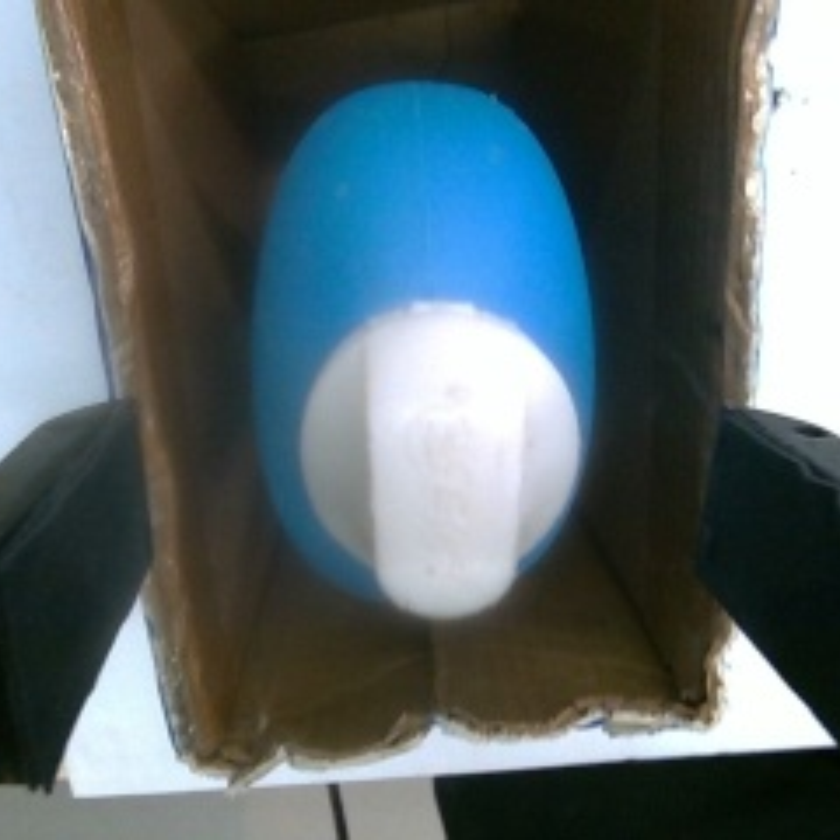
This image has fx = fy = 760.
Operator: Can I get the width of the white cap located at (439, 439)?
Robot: 3.2 centimetres
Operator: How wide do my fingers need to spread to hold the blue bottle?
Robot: 4.9 centimetres
